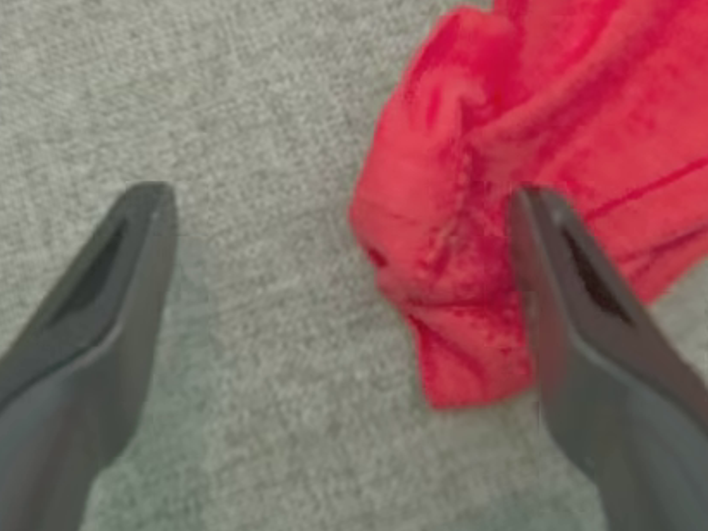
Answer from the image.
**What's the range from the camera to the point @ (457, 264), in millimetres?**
102 millimetres

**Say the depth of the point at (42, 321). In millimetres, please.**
82 millimetres

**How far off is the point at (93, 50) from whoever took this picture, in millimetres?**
114 millimetres

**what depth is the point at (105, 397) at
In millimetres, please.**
81 millimetres

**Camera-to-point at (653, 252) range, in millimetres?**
106 millimetres

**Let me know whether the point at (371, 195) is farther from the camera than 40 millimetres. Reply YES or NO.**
YES

